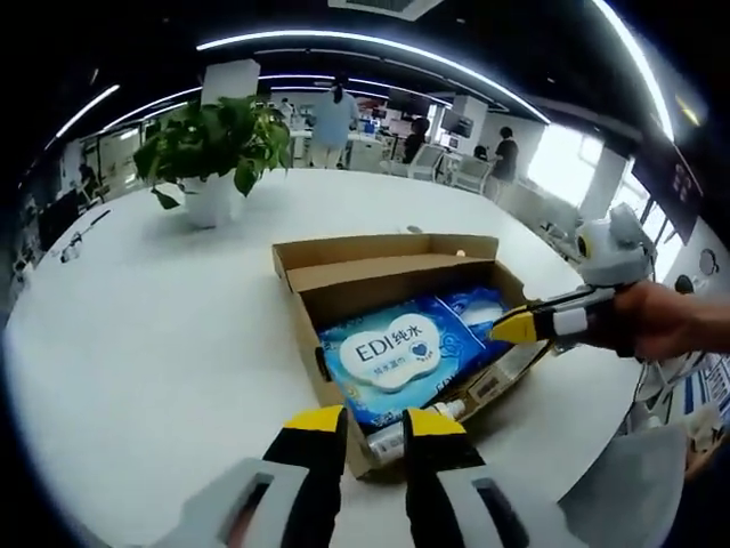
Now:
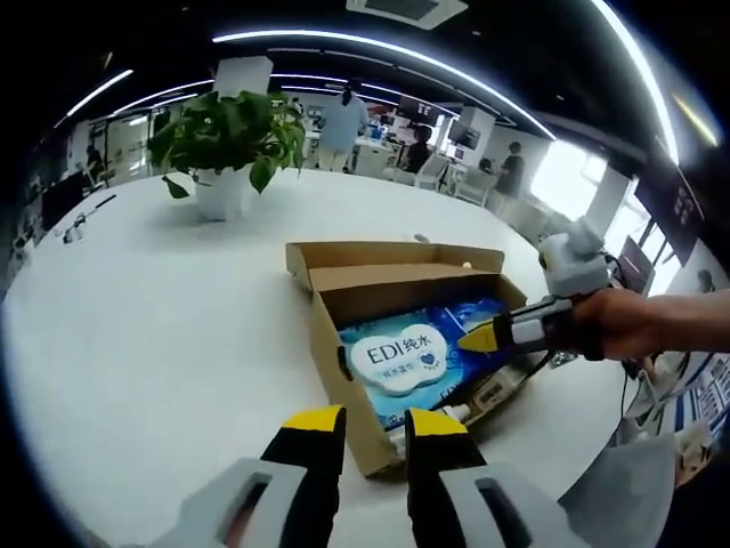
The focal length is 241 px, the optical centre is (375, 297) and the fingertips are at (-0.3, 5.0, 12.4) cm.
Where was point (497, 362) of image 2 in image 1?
[496, 351]
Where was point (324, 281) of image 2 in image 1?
[305, 281]
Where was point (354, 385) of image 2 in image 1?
[337, 385]
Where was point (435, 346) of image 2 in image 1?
[427, 336]
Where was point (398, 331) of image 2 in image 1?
[387, 325]
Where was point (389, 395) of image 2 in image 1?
[381, 393]
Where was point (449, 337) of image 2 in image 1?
[442, 324]
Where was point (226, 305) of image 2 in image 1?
[216, 310]
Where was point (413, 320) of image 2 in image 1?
[402, 311]
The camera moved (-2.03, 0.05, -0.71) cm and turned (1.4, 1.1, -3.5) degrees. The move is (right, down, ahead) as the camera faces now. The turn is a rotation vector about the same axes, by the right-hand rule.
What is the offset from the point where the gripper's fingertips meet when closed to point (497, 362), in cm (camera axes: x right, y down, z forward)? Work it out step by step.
In image 1: (496, 351)
Lens distortion: too large to triangulate
Estimated depth ≈ 24.0 cm
Right of the camera ≈ 13.8 cm
Down from the camera ≈ 7.3 cm
Offset = (right, down, depth) - fingertips = (13.8, 7.3, 24.0) - (-0.3, 5.0, 12.4) = (14.1, 2.3, 11.6) cm
If I closed now, would that point be between the fingertips? no
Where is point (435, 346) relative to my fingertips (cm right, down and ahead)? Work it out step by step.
In image 1: (427, 336)
Lens distortion: too large to triangulate
Estimated depth ≈ 25.5 cm
Right of the camera ≈ 6.6 cm
Down from the camera ≈ 5.4 cm
Offset = (right, down, depth) - fingertips = (6.6, 5.4, 25.5) - (-0.3, 5.0, 12.4) = (6.9, 0.4, 13.1) cm
If I closed now, would that point be between the fingertips? no
